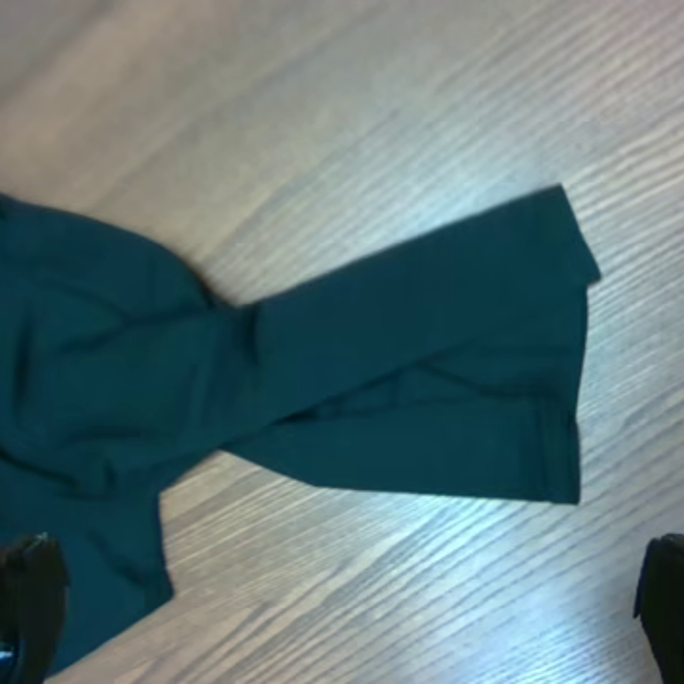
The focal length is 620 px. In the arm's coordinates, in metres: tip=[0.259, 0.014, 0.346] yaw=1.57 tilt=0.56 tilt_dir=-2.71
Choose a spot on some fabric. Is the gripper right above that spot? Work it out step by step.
Fabric: pixel (384, 380)
Going straight down, the gripper lands at: (479, 425)
Error right in the image: about -0.070 m
Error up in the image: about 0.031 m
Image right, in the arm's axes = (cos(yaw), sin(yaw)) = (cos(1.57), sin(1.57)) = (0.001, 1.000)
Image up, in the arm's axes = (-sin(yaw), cos(yaw)) = (-1.000, 0.001)
Move = error right * image right + error up * image up = -0.070 * (0.001, 1.000) + 0.031 * (-1.000, 0.001) = (-0.031, -0.070) m
Goal = tip + move = (0.259, 0.014) + (-0.031, -0.070) = (0.228, -0.056) m
Distance to move = sqrt((-0.031)^2 + (-0.070)^2) = 0.077 m
Lined up (within 0.02 m)? 0.077 >= 0.02, so no
